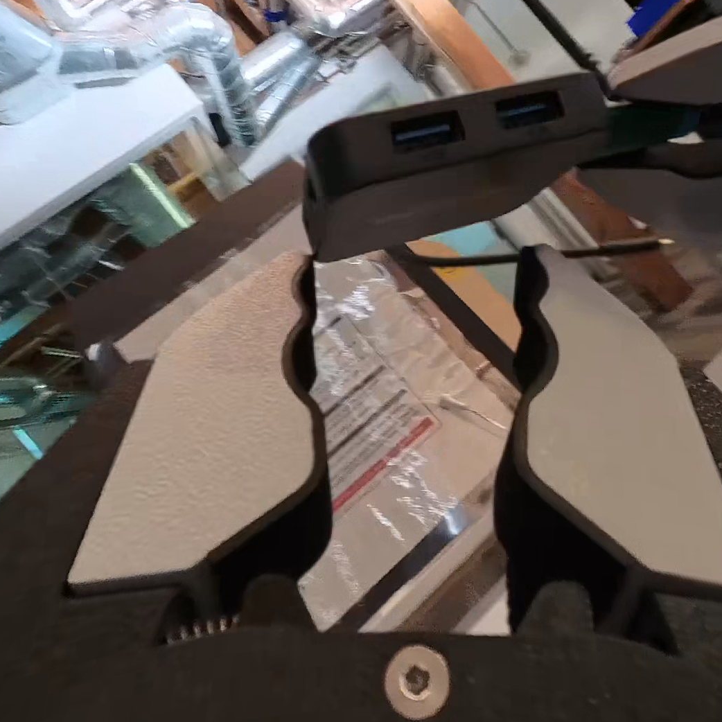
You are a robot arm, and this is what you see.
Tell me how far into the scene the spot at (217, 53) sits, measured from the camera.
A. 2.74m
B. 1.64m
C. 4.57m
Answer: A.
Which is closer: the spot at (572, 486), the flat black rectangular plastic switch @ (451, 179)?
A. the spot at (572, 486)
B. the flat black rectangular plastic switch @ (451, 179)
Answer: A.
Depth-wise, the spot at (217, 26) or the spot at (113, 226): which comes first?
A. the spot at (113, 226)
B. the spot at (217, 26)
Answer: B.
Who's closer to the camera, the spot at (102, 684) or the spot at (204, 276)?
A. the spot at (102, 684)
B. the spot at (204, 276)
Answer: A.
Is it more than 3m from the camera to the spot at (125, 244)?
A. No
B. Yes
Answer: B.
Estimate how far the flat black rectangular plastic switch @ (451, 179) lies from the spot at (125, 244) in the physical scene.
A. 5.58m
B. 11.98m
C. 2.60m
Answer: A.
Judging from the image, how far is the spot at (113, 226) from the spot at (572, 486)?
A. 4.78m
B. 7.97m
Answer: A.
